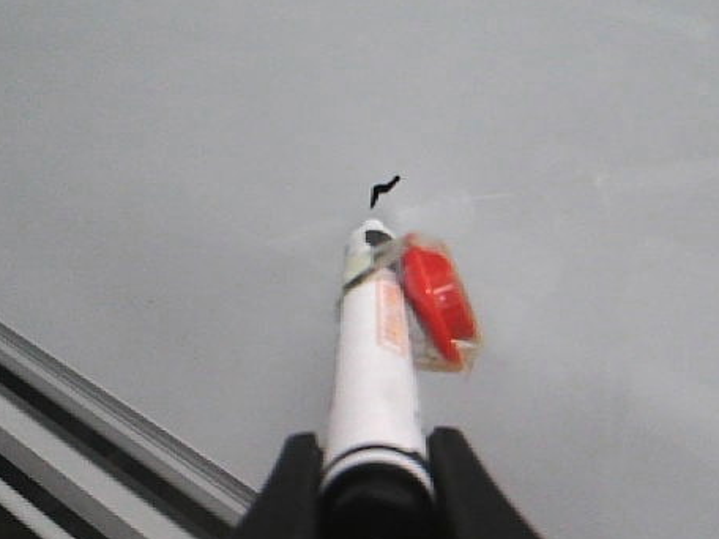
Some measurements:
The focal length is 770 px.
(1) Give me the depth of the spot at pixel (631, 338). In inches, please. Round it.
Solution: Estimated at 8 inches.
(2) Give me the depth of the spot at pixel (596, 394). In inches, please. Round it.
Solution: Estimated at 8 inches.
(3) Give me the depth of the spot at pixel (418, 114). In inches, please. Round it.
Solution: Estimated at 8 inches.
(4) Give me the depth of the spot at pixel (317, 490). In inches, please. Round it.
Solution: Estimated at 4 inches.
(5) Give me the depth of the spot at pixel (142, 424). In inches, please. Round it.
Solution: Estimated at 13 inches.
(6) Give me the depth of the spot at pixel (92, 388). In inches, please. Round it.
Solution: Estimated at 13 inches.
